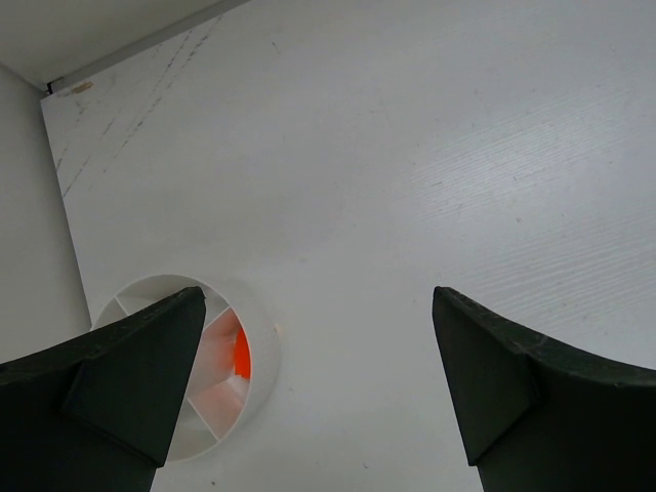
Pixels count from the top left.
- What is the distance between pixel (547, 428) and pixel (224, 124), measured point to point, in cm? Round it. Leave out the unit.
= 43
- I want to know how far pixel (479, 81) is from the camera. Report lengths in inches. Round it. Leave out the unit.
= 15
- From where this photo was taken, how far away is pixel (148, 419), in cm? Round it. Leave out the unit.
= 11
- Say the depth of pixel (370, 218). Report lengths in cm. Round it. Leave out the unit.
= 39
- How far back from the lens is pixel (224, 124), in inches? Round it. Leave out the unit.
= 17
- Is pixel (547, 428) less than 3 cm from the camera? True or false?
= false
